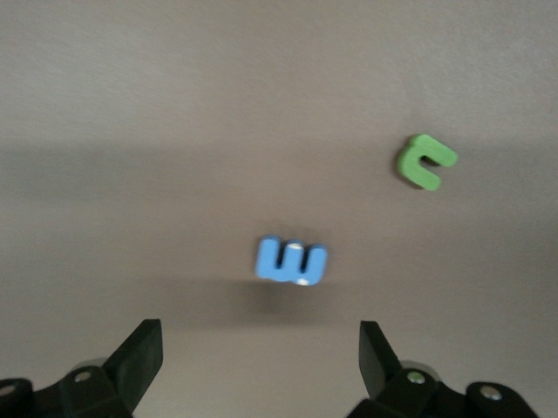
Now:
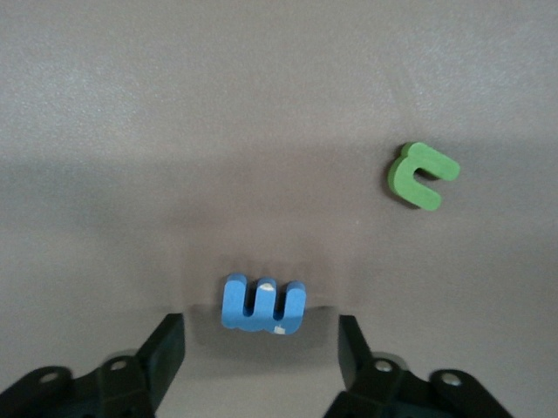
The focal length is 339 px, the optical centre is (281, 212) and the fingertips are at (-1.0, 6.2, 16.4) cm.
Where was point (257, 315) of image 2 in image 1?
[285, 269]
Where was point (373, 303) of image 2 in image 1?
[382, 265]
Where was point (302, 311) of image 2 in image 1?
[322, 267]
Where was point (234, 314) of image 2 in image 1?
[265, 267]
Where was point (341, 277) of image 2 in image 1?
[355, 242]
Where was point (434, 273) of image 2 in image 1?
[433, 243]
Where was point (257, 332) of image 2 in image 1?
[284, 282]
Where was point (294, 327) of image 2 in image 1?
[315, 280]
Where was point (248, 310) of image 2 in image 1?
[278, 264]
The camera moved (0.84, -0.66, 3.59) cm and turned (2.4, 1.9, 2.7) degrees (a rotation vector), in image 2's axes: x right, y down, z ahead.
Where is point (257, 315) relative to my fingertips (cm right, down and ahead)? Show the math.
Match in image 1: (285, 269)
Lens distortion: small
With the camera's turn undone = (285, 269) rotated by (-2.4, -1.9, -2.7) degrees = (277, 284)
Disparity in y = 284 - 315 = -31 px
Pixels from centre = 284 - 212 = 72 px
Depth = (focal length × move down - pixels from centre × move ahead) / disparity = (339 × (-0.66) - 72 × 3.59) / (-31) = (-223.74 - 258.48) / (-31) = -482.22 / (-31) = 15.6 cm
Right of the camera = (x - centre x) × depth / focal length = (257 - 281) × 15.6 / 339 = -1.1 cm
Down from the camera = (y - centre y) × depth / focal length = (315 - 212) × 15.6 / 339 = 4.7 cm
Offset = (right, down, depth) - fingertips = (-1.1, 4.7, 15.6) - (-1.0, 6.2, 16.4) = (-0.1, -1.5, -0.8) cm
If I closed now, would that point be between the fingertips? maybe
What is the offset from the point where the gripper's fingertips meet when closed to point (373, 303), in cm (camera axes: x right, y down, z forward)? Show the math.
Match in image 1: (382, 265)
Lens distortion: small
With the camera's turn undone = (382, 265) rotated by (-2.4, -1.9, -2.7) degrees = (373, 275)
Disparity in y = 275 - 303 = -28 px
Pixels from centre = 275 - 212 = 63 px
Depth = (focal length × move down - pixels from centre × move ahead) / disparity = (339 × (-0.66) - 63 × 3.59) / (-28) = (-223.74 - 226.17) / (-28) = -449.91 / (-28) = 16.1 cm
Right of the camera = (x - centre x) × depth / focal length = (373 - 281) × 16.1 / 339 = 4.4 cm
Down from the camera = (y - centre y) × depth / focal length = (303 - 212) × 16.1 / 339 = 4.3 cm
Offset = (right, down, depth) - fingertips = (4.4, 4.3, 16.1) - (-1.0, 6.2, 16.4) = (5.4, -1.9, -0.3) cm
If I closed now, would that point be between the fingertips? no
